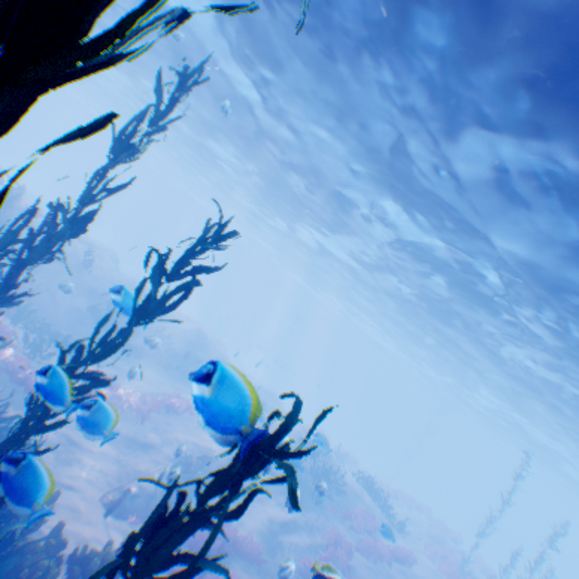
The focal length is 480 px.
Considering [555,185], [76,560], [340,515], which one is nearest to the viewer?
[76,560]

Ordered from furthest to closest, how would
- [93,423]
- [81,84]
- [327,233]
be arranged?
[81,84], [327,233], [93,423]

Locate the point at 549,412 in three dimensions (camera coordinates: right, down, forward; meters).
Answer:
(16.52, 7.64, 30.06)

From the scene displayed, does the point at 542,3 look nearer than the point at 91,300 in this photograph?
Yes

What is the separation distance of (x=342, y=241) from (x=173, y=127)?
1706cm

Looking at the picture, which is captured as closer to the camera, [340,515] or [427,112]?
[427,112]

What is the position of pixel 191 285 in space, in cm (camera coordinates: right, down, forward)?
(-128, -9, 645)

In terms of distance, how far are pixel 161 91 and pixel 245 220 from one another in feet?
151

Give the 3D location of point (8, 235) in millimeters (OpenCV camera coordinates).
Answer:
(-4185, -862, 7386)

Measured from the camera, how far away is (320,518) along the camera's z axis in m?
19.9

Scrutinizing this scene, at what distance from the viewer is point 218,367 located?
11.7 ft

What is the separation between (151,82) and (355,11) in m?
22.8

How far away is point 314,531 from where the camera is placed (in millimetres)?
19034

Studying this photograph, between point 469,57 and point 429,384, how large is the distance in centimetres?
6064

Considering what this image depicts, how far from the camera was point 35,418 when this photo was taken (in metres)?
6.06

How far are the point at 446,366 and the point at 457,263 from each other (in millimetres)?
25619

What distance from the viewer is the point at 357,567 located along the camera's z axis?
1898 centimetres

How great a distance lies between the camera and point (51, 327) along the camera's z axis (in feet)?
66.6

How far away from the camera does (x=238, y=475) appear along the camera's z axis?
11.9ft

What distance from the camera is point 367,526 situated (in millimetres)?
22878

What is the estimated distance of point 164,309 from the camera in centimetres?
661

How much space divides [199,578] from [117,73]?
33118 millimetres

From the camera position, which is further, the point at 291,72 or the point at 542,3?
the point at 291,72
